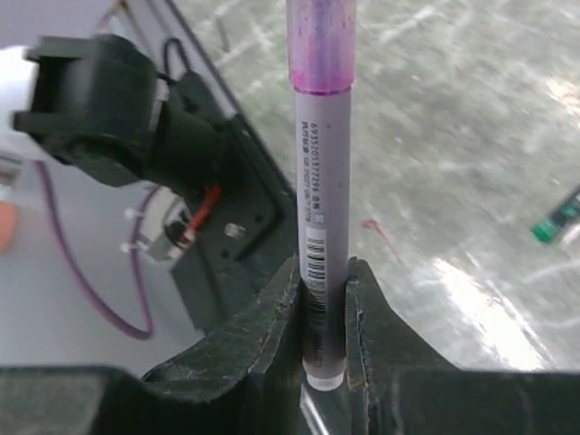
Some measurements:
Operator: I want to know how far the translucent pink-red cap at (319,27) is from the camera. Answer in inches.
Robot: 3.6 inches.
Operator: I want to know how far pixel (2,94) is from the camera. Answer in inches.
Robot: 13.8 inches.
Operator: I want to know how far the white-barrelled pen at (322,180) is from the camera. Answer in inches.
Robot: 4.3 inches.
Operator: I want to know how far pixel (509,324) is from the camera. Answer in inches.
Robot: 11.2 inches.
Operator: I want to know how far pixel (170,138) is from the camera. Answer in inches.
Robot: 16.1 inches.
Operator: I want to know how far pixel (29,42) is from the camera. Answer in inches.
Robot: 25.1 inches.
